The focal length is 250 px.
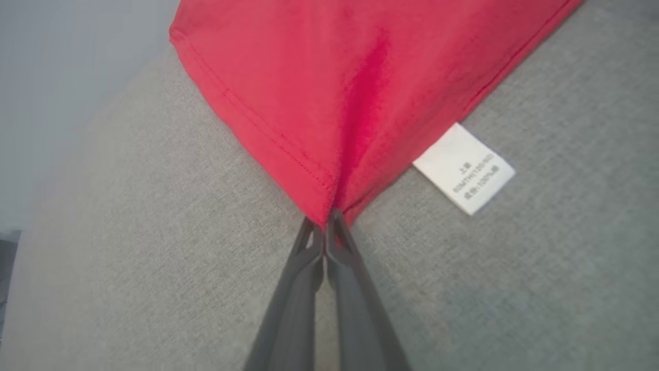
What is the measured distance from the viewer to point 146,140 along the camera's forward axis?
196 mm

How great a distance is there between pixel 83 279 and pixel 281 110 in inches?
7.04

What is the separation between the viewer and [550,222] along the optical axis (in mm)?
90

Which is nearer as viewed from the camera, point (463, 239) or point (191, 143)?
point (463, 239)

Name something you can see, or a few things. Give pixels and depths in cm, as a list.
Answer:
- label (463, 170): 10.2 cm

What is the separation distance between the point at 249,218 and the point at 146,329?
0.266ft

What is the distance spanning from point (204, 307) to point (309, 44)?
152 mm

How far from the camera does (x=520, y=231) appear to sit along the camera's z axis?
9.1 cm

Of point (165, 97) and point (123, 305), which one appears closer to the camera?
point (123, 305)

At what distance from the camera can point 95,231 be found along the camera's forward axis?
7.05 inches

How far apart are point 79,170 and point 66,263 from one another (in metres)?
0.107

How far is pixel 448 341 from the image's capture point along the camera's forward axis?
8.7cm

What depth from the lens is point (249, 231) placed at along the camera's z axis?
0.126m

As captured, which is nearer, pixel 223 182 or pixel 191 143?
pixel 223 182

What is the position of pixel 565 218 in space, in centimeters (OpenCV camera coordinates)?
(8.6, 0.8, 8.9)

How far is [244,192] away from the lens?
5.34 inches

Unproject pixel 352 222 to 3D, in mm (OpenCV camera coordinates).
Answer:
(10, 12, 111)

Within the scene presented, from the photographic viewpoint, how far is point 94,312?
0.148 m
